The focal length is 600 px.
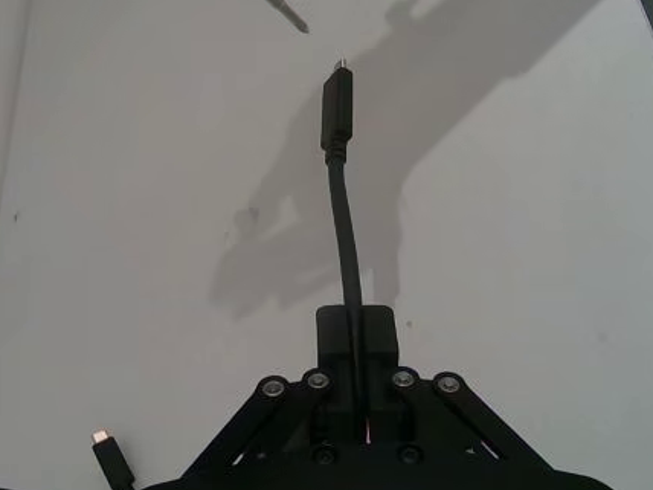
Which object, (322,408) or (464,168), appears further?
(464,168)

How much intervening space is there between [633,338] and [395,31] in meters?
0.207

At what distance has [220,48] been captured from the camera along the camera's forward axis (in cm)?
43.2

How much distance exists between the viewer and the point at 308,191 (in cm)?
32.4

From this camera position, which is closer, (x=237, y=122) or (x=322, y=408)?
(x=322, y=408)

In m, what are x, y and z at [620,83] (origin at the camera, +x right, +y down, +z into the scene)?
(0.120, -0.066, 0.241)

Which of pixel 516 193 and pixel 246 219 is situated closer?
pixel 516 193

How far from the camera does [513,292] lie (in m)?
0.234

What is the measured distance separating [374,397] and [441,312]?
103 mm

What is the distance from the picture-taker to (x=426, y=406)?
14.7 cm

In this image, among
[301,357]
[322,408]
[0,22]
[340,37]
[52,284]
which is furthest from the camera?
[0,22]

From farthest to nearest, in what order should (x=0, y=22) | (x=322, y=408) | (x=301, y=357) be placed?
(x=0, y=22)
(x=301, y=357)
(x=322, y=408)

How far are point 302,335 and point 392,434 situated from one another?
5.58 inches

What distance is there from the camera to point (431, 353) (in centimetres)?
24.3

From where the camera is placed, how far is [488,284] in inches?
9.48

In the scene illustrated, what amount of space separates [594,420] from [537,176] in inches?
3.92

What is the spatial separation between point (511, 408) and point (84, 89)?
473 millimetres

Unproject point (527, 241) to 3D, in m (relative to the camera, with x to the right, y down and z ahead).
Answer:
(0.080, -0.001, 0.240)

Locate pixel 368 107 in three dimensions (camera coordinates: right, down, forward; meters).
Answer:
(0.022, -0.073, 0.319)

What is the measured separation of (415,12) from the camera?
325 mm

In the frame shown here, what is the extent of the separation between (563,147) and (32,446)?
357 mm

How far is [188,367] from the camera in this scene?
1.063ft

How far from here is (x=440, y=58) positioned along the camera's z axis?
0.303m
